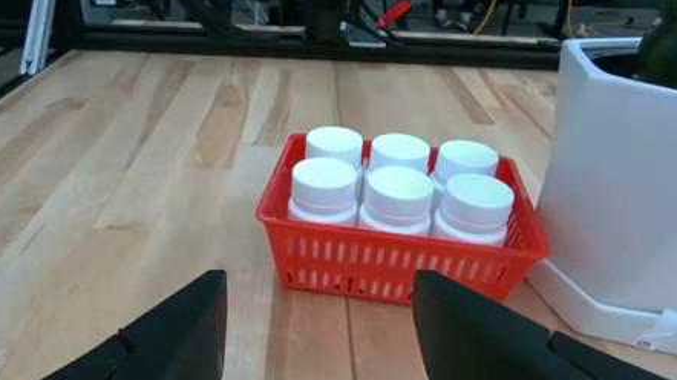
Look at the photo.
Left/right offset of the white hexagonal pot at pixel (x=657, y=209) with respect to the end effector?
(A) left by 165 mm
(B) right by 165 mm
B
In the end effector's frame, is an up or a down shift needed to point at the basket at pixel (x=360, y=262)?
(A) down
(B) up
A
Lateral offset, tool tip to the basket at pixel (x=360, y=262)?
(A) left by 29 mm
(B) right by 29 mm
B
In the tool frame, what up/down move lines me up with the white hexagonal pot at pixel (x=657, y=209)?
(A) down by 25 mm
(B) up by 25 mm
A
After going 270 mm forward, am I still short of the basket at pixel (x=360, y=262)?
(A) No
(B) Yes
A
